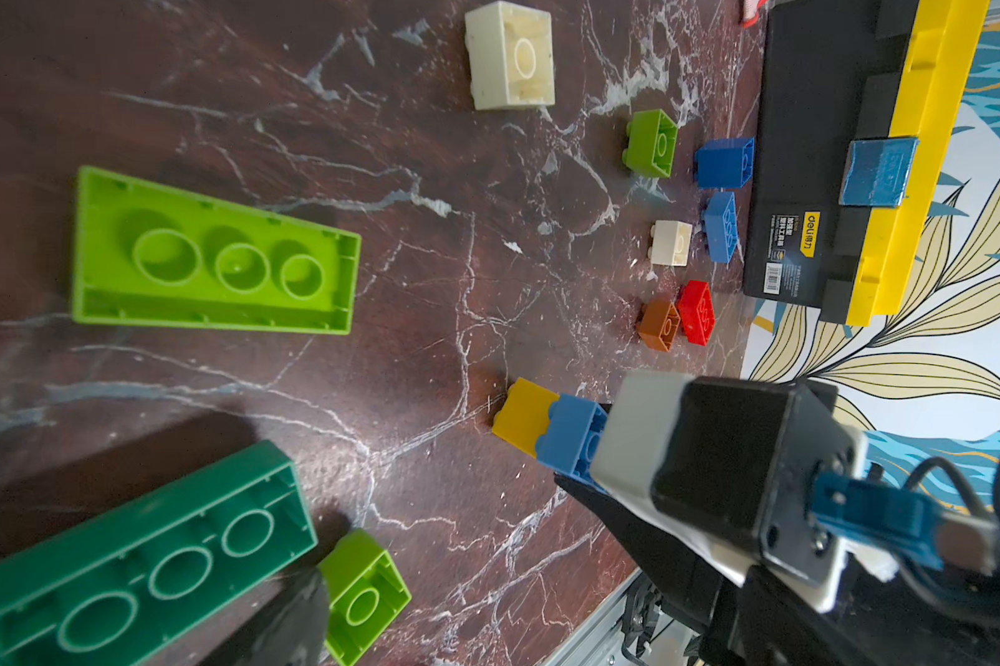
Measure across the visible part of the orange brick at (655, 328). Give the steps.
Physical size: about 4.2 cm
Endpoints: (649, 347), (668, 296)
Size in pixels = sqrt((668 - 649)^2 + (347 - 296)^2) = 54 px
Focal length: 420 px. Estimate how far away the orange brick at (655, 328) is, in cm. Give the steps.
Distance = focal length * physical size / size in pixels = 420 * 4.2 / 54 = 32.7 cm
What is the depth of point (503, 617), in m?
0.280
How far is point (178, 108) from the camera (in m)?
0.109
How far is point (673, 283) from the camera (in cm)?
40.6
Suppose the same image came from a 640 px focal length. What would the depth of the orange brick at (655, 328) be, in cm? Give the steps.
Distance = focal length * physical size / size in pixels = 640 * 4.2 / 54 = 49.8 cm
